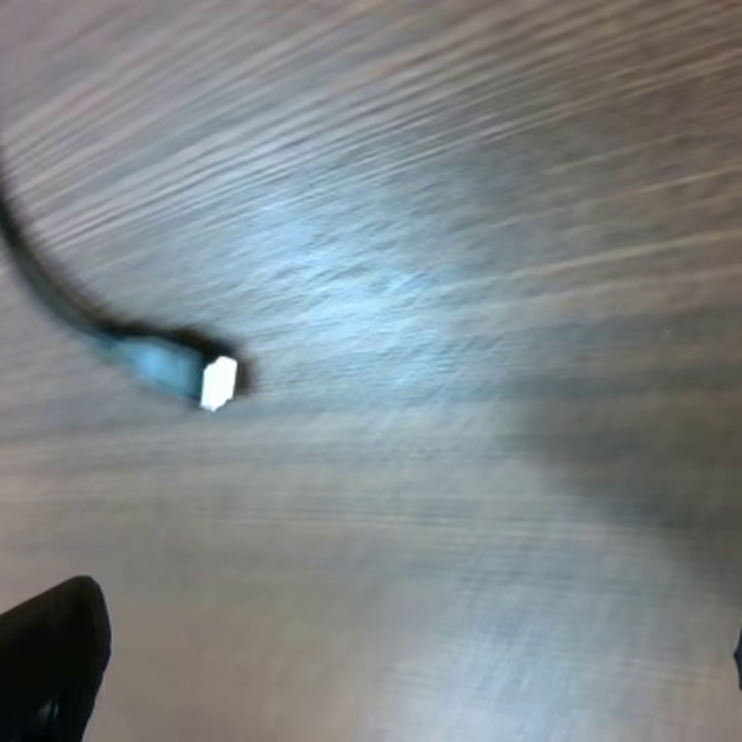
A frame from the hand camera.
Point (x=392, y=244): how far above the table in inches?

0 in

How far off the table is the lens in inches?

4 in

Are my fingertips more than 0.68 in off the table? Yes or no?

Yes

